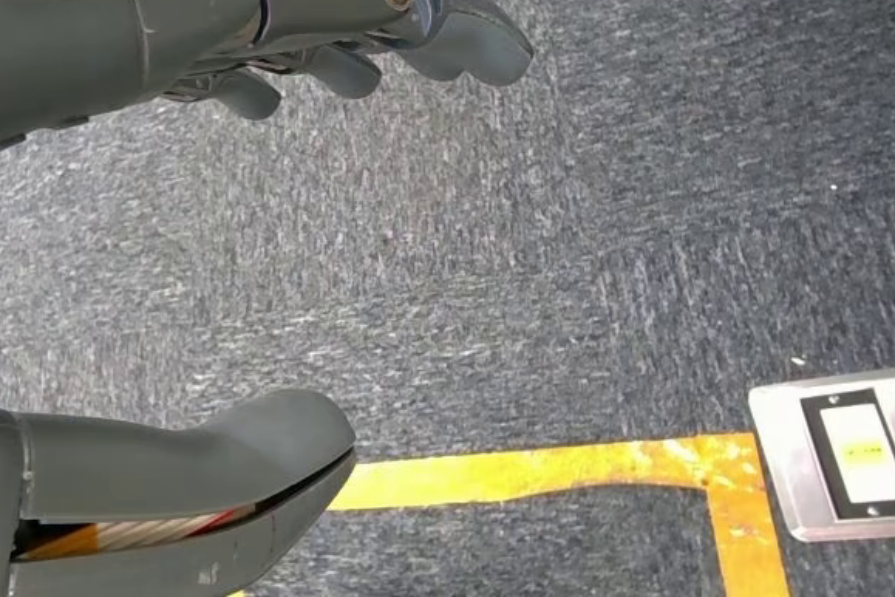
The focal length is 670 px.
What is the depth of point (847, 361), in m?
0.547
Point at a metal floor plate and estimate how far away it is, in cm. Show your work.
Position in the image: (852, 441)
Edge pixels: (851, 374), (873, 536)
Apparent size = √((873 − 851)² + (536 − 374)²) = 163 px
Actual size ≈ 12.3 cm
Depth = focal length × actual size / apparent size = 670 × 12.3 / 163 = 50.6 cm
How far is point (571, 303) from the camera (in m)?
0.654
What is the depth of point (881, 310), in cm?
54.9
